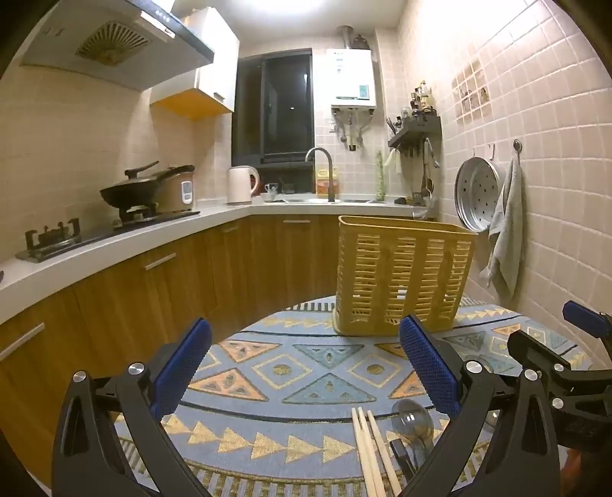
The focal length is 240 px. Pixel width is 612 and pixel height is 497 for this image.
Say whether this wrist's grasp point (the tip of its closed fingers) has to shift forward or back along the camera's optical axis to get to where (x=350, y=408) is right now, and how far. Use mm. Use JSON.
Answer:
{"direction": "forward", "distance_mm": 53}

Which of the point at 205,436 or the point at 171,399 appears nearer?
the point at 171,399

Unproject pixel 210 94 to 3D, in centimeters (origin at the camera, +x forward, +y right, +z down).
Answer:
(109.6, -57.6, -96.6)

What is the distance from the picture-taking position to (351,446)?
0.142m

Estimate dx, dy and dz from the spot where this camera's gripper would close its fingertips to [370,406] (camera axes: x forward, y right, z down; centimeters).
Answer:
(5.3, 6.1, 11.0)

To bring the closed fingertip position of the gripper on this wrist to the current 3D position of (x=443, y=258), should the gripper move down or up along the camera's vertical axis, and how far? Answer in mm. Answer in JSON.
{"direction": "up", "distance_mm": 29}

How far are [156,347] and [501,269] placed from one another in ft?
3.362

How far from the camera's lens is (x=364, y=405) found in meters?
0.185

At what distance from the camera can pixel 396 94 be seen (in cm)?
136.4

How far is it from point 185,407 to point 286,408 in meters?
0.098

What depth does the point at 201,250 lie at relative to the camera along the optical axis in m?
0.828

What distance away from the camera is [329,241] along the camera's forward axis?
1.293 meters

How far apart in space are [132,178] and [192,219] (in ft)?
1.191

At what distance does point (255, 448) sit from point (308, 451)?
4.2 centimetres

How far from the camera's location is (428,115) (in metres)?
0.951

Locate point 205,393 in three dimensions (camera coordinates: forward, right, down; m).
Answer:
(0.189, -0.100, 0.139)

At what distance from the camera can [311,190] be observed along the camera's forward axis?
185.8cm

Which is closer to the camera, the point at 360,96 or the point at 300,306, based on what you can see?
the point at 300,306

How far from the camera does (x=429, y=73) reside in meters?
0.901

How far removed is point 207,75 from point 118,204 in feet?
3.054

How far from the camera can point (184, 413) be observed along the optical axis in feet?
0.523

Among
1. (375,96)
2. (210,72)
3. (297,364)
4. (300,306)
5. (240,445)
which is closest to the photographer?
(240,445)

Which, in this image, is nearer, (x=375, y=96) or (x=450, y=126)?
(x=450, y=126)

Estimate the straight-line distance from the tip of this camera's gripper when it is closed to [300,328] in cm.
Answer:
19.5

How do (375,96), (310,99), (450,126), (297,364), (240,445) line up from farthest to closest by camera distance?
(310,99) > (375,96) > (450,126) > (297,364) > (240,445)

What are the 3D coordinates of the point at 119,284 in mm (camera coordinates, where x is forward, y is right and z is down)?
(433, -449, 73)

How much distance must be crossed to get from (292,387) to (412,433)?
128 mm
